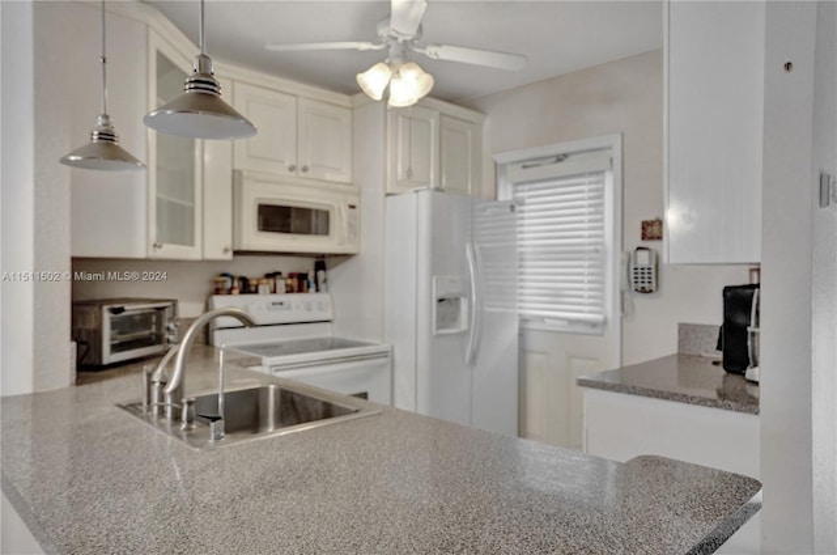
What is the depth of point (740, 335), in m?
2.094
